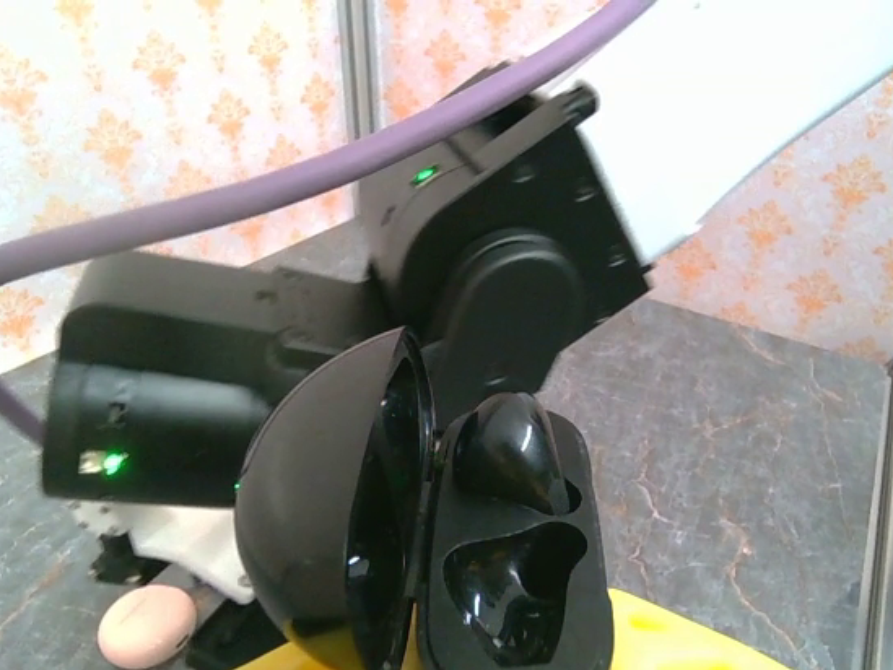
**Tell me the width of the black earbud at x=505, y=454 in the real world.**
1.3 centimetres

**how far is the black charging case at x=360, y=529 from the lid at x=339, y=462 in real life**
0.7 centimetres

**width of the lid at x=339, y=462?**
2.0 centimetres

**depth from camera for the black charging case at x=360, y=529**
6.0 centimetres

